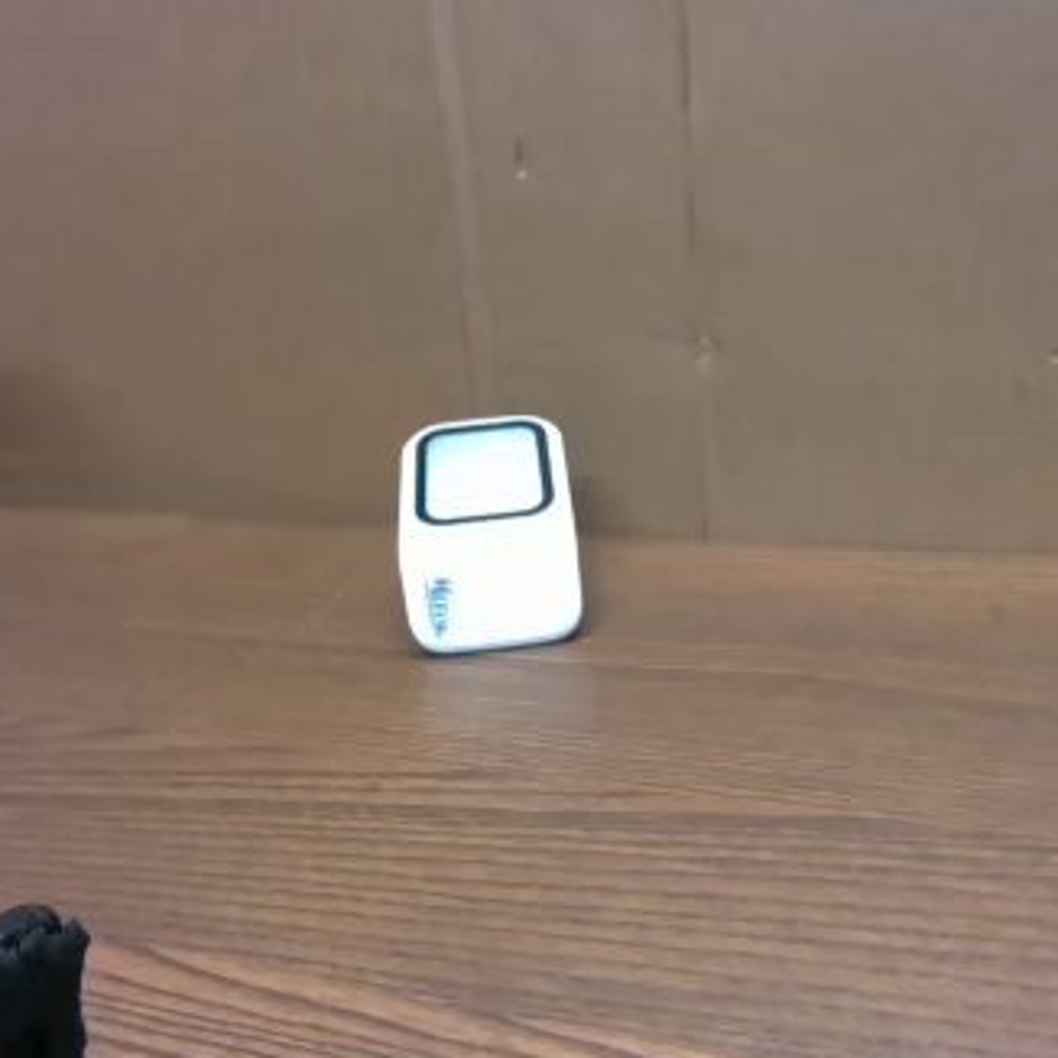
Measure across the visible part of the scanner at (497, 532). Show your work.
Physical size ≈ 9.1 cm
Endpoints: (397, 547), (577, 522)
Size in the image = √((577 - 397)² + (547 - 522)²) = 182 px
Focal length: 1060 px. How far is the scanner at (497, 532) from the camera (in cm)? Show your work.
Distance from the camera = focal length × physical size / size in the image = 1060 × 9.1 / 182 = 53.0 cm
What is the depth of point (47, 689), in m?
0.543
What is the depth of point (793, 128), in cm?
54.5
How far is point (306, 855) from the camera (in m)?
0.406
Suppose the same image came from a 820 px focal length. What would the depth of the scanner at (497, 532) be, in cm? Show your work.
Distance from the camera = focal length × physical size / size in the image = 820 × 9.1 / 182 = 41.0 cm
